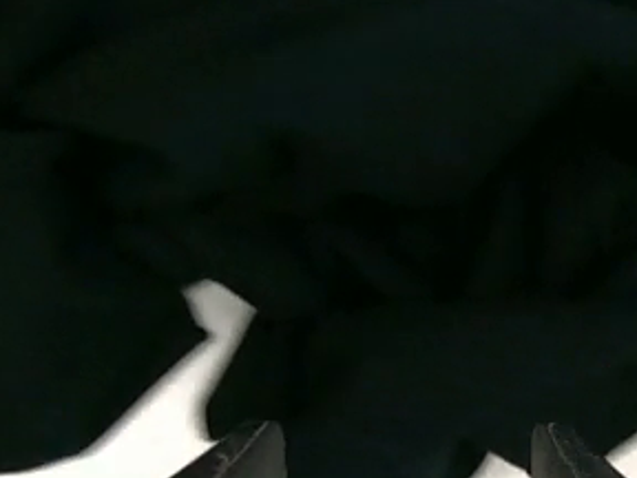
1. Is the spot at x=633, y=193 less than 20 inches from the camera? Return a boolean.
True
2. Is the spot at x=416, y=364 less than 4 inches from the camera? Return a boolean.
False
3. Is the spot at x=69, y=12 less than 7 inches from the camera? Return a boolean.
False
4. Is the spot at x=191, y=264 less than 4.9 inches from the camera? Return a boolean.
False
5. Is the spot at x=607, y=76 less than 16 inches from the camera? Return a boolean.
True
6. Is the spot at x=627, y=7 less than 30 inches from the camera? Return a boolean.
True
